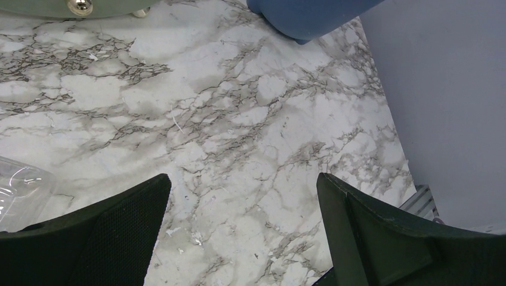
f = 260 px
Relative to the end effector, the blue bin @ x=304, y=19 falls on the right.
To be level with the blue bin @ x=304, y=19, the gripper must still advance 0.348 metres.
